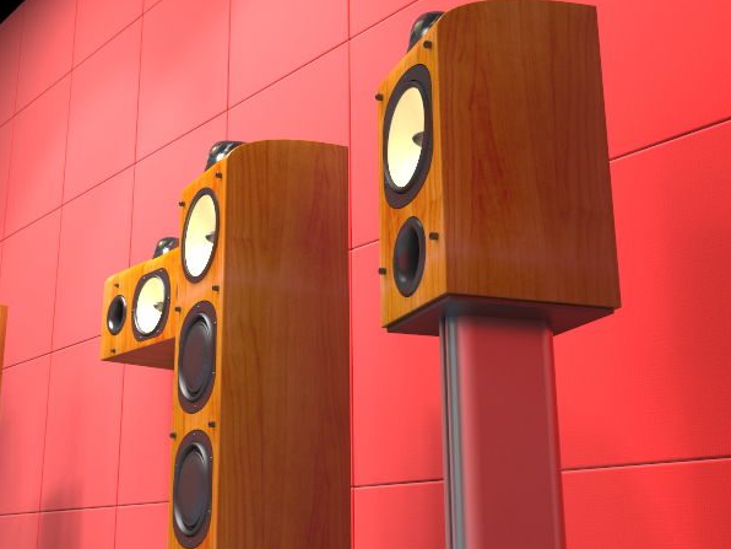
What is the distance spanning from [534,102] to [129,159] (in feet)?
6.86

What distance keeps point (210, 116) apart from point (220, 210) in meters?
1.22

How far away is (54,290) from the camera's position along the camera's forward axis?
350 centimetres

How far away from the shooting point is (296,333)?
1.75 m

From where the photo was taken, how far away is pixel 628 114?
1846 mm

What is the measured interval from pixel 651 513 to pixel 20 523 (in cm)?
233

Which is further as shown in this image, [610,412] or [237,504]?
[610,412]

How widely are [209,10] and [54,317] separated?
3.76 feet

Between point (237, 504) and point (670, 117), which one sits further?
point (670, 117)

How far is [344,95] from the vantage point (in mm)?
2460

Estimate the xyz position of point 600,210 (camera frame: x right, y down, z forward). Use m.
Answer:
(0.29, -0.08, 1.37)

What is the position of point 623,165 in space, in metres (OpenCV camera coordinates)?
(0.42, -0.18, 1.84)

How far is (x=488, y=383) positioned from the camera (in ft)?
4.37

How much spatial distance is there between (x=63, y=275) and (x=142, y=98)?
2.17 ft

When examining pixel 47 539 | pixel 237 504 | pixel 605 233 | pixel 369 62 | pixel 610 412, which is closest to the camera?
pixel 605 233

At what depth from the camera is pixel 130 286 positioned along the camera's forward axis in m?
2.61

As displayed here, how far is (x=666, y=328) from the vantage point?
5.66 ft

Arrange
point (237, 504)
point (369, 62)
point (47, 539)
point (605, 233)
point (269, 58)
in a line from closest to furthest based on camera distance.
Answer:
1. point (605, 233)
2. point (237, 504)
3. point (369, 62)
4. point (269, 58)
5. point (47, 539)

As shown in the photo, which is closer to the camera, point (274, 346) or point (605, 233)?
point (605, 233)

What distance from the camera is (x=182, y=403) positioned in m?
1.79

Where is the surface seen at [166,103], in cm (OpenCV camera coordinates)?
(-58, -50, 312)

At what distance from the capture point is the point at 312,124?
8.32ft

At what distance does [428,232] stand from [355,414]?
0.99m
